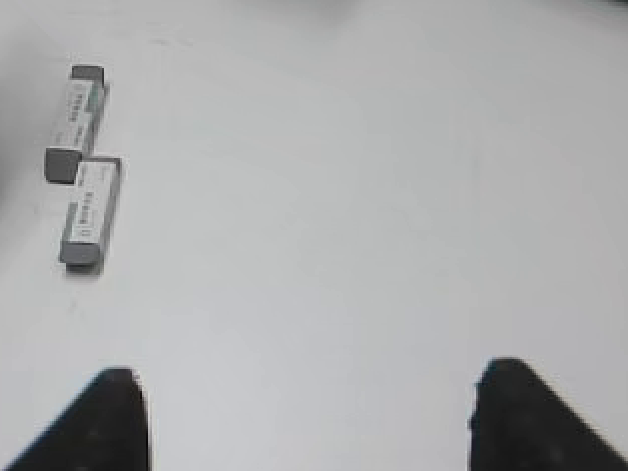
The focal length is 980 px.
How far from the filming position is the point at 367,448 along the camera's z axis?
1.150 feet

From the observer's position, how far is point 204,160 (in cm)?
43.2

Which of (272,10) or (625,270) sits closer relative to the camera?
(625,270)

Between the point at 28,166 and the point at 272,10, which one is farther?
the point at 272,10

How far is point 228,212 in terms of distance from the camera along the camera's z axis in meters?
0.415

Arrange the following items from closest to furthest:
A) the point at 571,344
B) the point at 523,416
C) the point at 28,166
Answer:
the point at 523,416 < the point at 571,344 < the point at 28,166

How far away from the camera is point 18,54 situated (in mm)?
471

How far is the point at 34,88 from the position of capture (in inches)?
18.03

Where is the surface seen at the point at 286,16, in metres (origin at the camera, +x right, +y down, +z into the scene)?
(-0.014, -0.109, 0.489)

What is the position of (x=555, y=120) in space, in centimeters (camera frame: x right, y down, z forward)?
(11.1, -5.3, 44.8)

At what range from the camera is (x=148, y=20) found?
1.598 ft

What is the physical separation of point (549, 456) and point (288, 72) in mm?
386

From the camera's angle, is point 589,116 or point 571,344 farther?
point 589,116

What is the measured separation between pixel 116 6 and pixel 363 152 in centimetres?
15.5

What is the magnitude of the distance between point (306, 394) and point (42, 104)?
19.2cm

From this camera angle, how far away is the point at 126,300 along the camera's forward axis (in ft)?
1.274

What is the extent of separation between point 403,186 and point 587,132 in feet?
0.299

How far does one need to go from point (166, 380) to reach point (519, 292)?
5.62 inches

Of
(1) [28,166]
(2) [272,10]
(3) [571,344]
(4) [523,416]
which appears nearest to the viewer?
(4) [523,416]

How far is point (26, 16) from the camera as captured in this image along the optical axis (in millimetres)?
487

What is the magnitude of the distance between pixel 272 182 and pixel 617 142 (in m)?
0.156

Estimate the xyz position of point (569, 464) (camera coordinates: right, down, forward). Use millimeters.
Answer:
(24, 22, 92)

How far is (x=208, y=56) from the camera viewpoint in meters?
0.472
